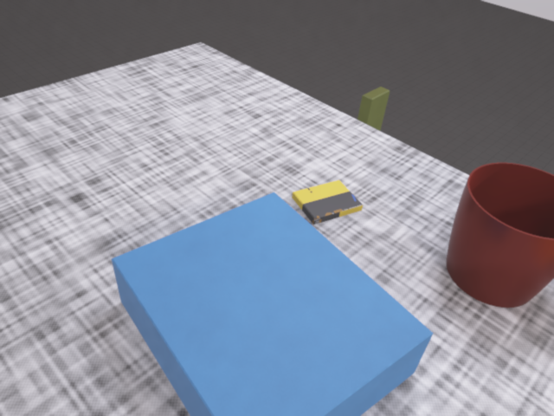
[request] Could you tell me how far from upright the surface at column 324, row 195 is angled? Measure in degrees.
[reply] ~90°.
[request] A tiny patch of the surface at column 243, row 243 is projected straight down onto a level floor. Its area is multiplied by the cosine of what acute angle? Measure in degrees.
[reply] ~0°.
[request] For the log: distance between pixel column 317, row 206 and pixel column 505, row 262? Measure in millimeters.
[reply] ~161mm.
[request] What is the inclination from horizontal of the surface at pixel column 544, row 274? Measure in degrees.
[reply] ~84°.
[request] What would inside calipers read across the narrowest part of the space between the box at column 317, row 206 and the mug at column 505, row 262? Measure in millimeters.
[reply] ~82mm.
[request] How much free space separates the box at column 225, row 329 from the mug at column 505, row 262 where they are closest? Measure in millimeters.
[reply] ~82mm.
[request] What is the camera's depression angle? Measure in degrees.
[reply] ~40°.
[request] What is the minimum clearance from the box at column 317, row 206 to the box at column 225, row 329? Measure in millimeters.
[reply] ~38mm.
